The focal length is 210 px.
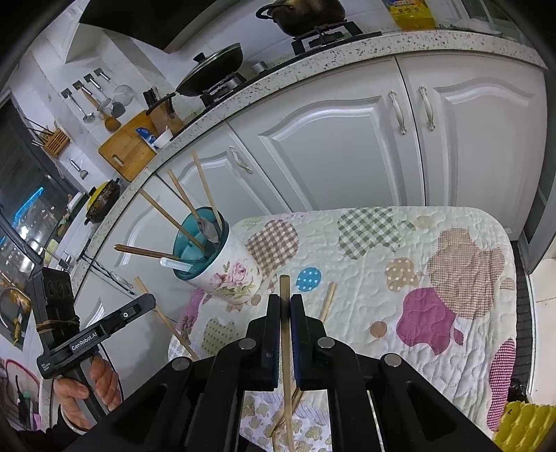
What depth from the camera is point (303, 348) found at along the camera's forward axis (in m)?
0.08

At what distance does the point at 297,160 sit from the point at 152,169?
0.57 metres

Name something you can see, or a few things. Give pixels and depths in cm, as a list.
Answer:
- holder (229, 271): 30.4 cm

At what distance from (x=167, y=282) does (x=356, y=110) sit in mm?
862

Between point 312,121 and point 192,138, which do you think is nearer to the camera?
point 312,121

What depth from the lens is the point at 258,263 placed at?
40.4 centimetres

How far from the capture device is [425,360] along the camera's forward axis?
6.70 inches

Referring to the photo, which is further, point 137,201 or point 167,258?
point 137,201

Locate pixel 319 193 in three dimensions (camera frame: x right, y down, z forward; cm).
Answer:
(11.9, -16.0, 62.4)

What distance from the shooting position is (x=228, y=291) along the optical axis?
0.32 meters

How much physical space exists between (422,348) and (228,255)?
0.28 meters

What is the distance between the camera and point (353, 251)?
12.14 inches

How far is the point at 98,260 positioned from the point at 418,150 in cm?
99.5

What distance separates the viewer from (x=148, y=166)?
0.67 m

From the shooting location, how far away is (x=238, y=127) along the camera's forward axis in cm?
49.5

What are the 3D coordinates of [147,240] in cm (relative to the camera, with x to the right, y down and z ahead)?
(-50.9, -2.6, 71.5)

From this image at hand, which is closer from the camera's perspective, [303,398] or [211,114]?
[303,398]

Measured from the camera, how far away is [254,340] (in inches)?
3.17
